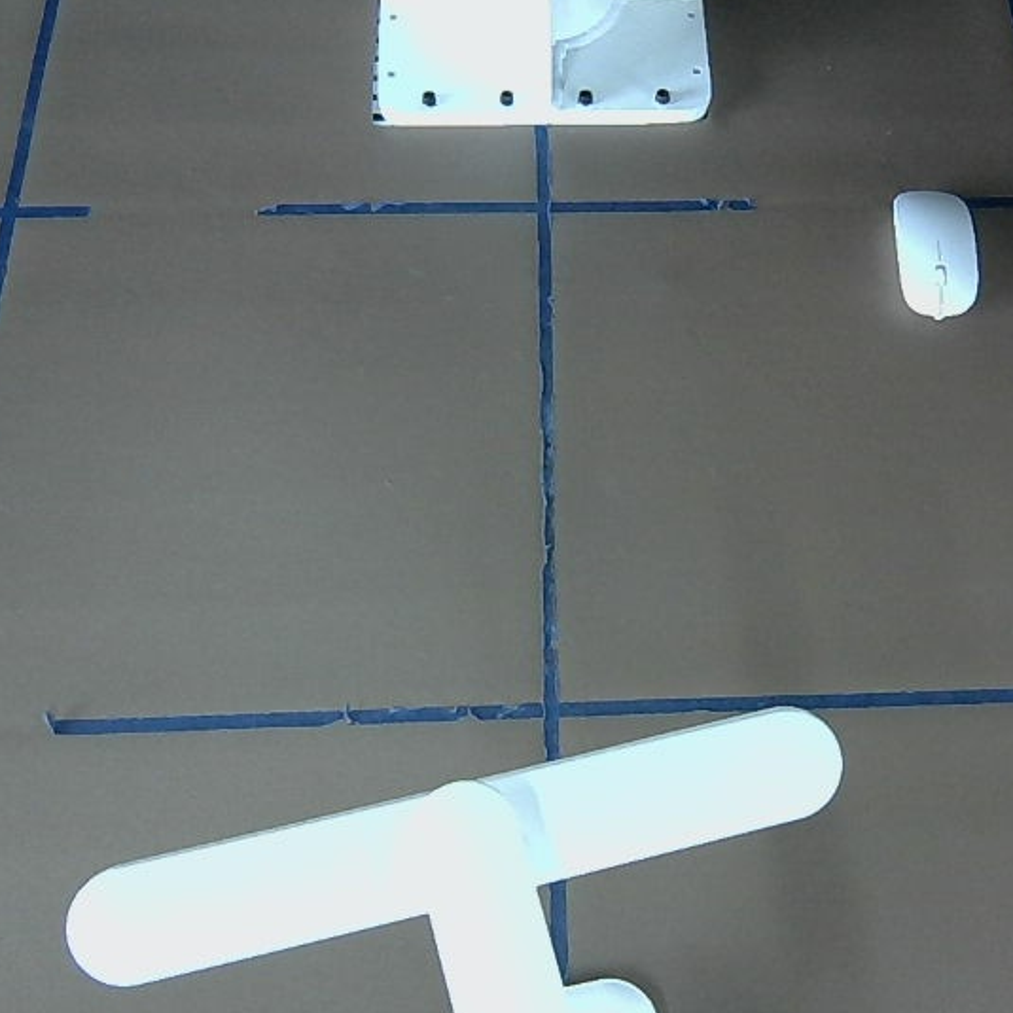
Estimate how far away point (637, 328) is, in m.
0.96
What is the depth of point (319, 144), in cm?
101.4
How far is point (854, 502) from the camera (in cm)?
90.9
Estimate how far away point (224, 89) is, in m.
1.02
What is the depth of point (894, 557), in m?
0.89
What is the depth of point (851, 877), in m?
0.80
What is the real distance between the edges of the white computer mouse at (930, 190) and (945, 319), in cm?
10.9
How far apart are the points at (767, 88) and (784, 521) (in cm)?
39.2
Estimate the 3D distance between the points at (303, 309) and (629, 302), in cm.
23.8
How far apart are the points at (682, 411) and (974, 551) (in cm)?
22.5
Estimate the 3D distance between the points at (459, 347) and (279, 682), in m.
0.27
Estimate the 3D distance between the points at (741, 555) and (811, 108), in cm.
40.4
